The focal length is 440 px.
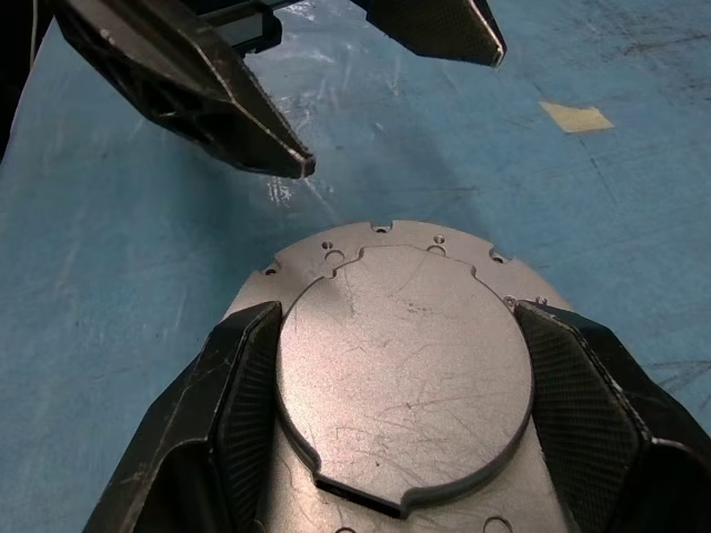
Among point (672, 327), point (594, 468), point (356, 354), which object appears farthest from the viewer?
point (672, 327)

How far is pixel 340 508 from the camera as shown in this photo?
77 millimetres

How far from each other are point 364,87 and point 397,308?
173 millimetres

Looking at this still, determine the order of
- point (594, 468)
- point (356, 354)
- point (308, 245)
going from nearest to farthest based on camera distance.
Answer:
point (594, 468) < point (356, 354) < point (308, 245)

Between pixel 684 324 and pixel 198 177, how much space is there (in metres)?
0.198

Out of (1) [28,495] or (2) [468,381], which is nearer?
(2) [468,381]

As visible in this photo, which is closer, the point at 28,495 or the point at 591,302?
the point at 28,495

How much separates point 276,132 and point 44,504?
0.125 m

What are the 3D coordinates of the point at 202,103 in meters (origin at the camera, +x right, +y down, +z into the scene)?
(-0.029, -0.032, 0.083)

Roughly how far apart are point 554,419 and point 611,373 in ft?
0.057

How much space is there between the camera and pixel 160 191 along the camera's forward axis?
0.197m

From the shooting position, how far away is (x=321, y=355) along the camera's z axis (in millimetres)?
91

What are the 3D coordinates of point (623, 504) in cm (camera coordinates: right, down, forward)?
(4.0, 3.4, 6.4)

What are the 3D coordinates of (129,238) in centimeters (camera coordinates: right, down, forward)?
(-9.4, -1.4, 18.2)

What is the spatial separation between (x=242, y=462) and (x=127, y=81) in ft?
0.264

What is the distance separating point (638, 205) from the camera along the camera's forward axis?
6.98 inches

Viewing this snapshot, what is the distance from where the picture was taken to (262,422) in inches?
3.25

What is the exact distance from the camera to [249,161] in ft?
0.293

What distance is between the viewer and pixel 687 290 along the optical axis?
153 millimetres

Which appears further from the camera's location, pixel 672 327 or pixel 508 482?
pixel 672 327

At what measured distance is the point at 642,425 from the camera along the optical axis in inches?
2.41

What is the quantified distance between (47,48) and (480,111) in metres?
0.273

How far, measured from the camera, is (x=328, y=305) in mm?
99
